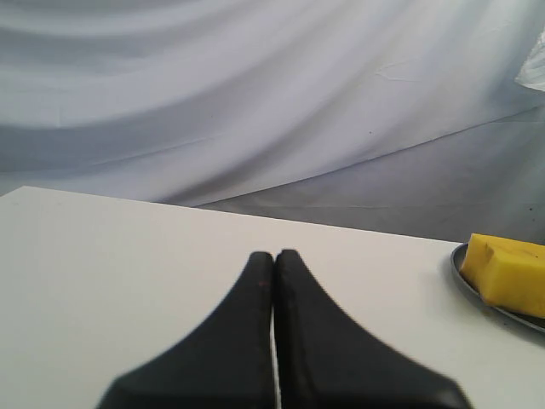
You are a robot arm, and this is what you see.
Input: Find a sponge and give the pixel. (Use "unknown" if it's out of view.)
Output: 508,271
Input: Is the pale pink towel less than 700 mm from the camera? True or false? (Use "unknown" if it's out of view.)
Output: unknown
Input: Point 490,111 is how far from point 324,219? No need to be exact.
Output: about 565 mm
